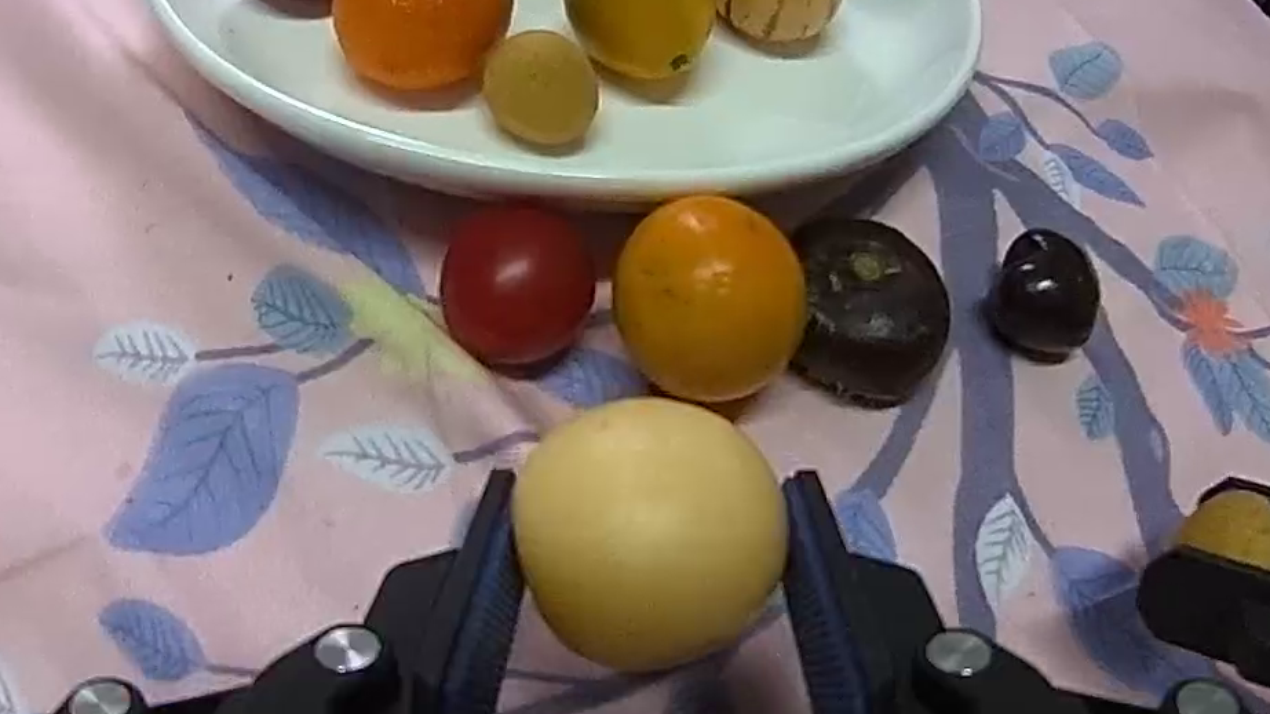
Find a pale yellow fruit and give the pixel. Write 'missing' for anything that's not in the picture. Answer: (648, 532)
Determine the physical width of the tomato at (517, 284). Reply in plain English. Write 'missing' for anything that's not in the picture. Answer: A gripper closing on the tomato at (517, 284) needs an opening of about 1.2 inches.
